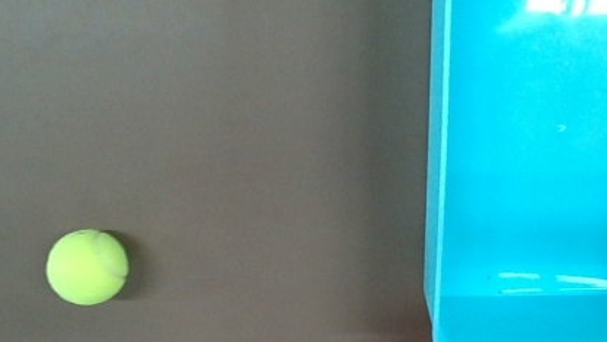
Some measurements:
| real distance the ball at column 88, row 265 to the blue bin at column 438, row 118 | 31.1 cm |
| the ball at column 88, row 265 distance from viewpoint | 48.2 cm |
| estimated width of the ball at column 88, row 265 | 6.8 cm |
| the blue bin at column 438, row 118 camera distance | 40.6 cm |
